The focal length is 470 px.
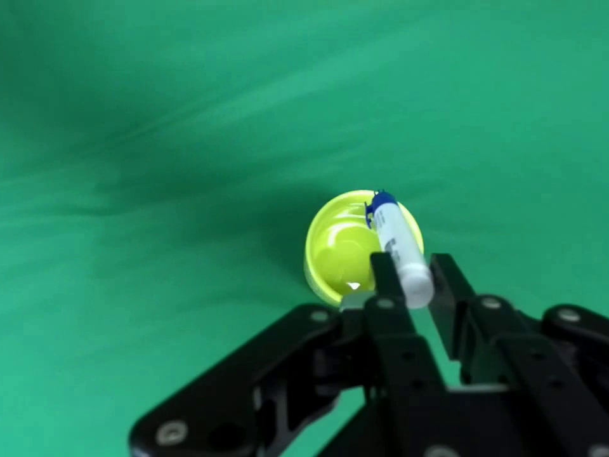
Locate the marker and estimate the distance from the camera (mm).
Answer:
[398, 237], 183 mm

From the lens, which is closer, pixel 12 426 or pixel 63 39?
pixel 12 426

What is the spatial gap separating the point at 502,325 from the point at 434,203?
0.338 meters

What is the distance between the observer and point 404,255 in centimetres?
16.8

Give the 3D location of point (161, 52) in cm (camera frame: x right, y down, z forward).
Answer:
(-13.8, -17.0, 46.0)

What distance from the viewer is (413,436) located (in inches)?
2.83

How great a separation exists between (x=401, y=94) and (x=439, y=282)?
1.142 feet

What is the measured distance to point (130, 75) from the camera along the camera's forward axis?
0.455 m

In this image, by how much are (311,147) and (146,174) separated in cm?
15.4

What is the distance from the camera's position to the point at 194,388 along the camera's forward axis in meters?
0.095

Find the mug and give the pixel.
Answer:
(328, 253)

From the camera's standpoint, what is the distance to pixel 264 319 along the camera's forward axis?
0.414 meters

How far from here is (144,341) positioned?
16.06 inches

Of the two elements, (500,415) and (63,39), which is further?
(63,39)

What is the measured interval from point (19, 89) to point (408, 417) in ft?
1.614

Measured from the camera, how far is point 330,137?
0.449 meters

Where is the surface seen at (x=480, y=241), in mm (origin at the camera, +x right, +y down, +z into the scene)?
(168, 12, 434)

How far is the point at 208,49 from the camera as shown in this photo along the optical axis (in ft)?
1.518
